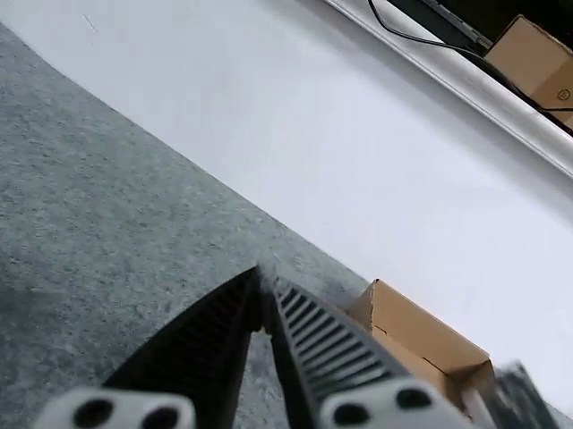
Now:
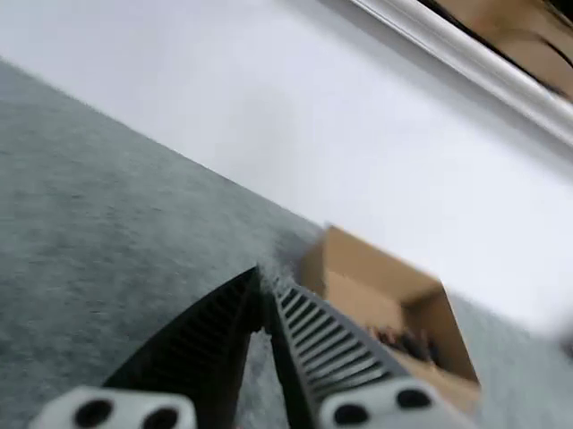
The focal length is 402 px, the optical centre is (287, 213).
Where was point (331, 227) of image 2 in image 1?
[377, 280]
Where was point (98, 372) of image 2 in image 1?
hidden
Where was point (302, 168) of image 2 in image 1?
[352, 219]
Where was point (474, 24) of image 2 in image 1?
[536, 93]
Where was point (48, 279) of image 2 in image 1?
[110, 298]
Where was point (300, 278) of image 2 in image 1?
hidden
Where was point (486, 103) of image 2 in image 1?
[547, 173]
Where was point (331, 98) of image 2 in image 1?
[388, 155]
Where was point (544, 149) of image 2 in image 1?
out of view
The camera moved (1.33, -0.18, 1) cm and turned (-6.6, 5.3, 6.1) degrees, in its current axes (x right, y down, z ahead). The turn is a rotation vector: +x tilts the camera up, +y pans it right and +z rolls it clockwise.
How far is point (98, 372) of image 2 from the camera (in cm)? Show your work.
In image 1: hidden, so can't triangulate
Depth by eye ≈ 24.3 cm
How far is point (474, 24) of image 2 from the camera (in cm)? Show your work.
In image 1: (536, 93)
Lens distortion: small
With the camera's turn undone = (536, 93) rotated by (6.6, -5.3, -6.1) degrees = (481, 24)
Disparity in x = 481 - 474 = 7 px, too small to triangulate
Depth by eye ≈ 39.2 cm
